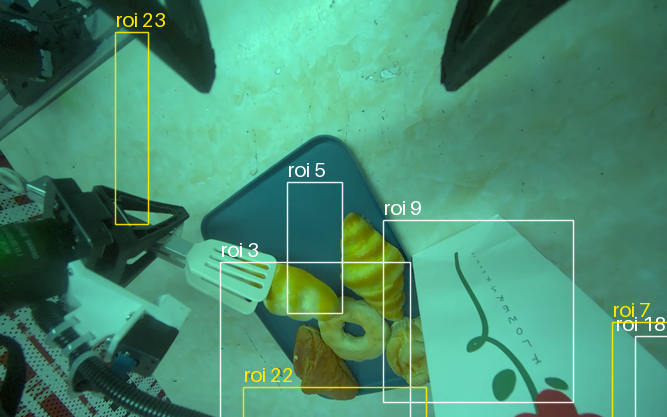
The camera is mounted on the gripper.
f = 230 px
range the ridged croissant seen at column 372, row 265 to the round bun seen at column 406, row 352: 12.7 centimetres
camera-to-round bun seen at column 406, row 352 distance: 30.6 centimetres
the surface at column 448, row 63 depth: 9.7 centimetres
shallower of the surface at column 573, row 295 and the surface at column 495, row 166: the surface at column 573, row 295
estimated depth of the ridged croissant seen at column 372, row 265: 27.7 centimetres
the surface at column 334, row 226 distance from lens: 32.1 centimetres
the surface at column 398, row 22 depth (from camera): 23.4 centimetres
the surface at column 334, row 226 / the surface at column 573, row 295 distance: 22.9 centimetres
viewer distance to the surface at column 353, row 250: 28.4 centimetres
